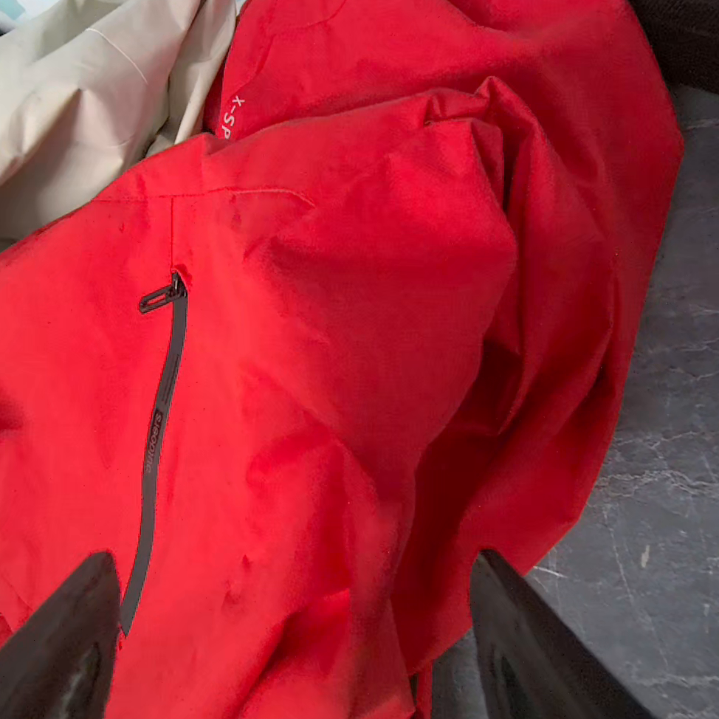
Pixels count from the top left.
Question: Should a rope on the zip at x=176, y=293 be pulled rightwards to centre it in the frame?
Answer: yes

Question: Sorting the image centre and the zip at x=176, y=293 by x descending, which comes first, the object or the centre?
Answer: the centre

